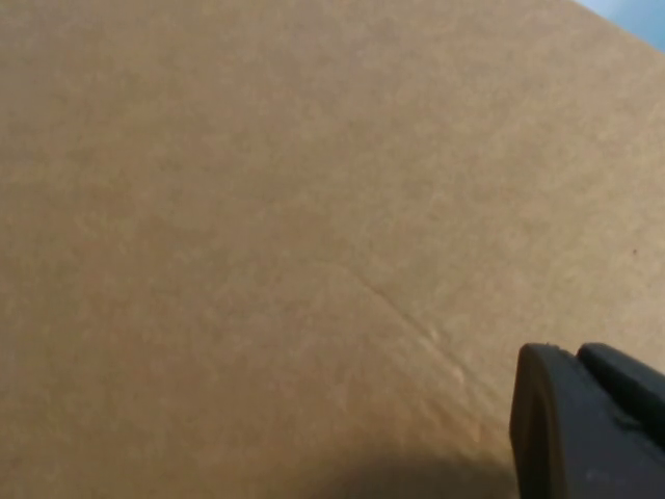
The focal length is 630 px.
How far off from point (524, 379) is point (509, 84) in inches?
6.19

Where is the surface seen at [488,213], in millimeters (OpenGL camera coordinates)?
(49, 13, -199)

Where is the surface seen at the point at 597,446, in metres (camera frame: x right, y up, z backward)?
(0.034, -0.024, -0.082)

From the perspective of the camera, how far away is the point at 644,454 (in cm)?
8.1

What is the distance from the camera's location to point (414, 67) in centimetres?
23.9

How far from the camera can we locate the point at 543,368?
0.10 m

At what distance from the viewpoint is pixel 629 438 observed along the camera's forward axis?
0.09 m

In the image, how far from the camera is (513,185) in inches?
8.18

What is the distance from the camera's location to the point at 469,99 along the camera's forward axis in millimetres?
231

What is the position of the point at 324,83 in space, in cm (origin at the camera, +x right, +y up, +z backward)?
(-0.4, 6.2, -22.8)

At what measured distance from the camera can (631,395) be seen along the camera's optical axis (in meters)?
0.10

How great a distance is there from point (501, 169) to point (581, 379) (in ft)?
0.40

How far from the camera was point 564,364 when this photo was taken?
0.345ft

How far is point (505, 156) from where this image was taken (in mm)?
215

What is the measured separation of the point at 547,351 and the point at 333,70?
152 millimetres

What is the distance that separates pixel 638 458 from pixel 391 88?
0.571 ft
